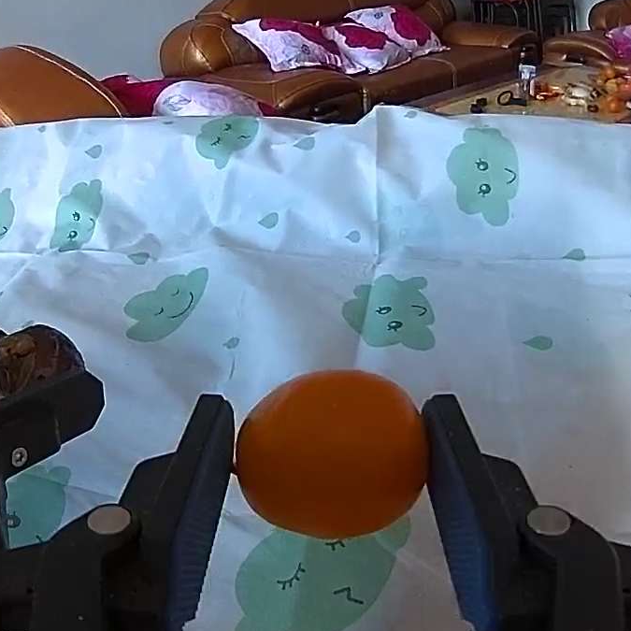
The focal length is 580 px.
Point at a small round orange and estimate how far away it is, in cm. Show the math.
Pixel: (328, 456)
Opposite edges: (235, 454), (426, 454)
Span in pixels = 426 - 235 = 191 px
Actual span ≈ 3.7 cm
Distance from the camera = focal length * actual span / span in pixels = 580 * 3.7 / 191 = 11.2 cm
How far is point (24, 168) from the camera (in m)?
0.43
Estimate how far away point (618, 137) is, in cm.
33.2
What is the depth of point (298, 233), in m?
0.36
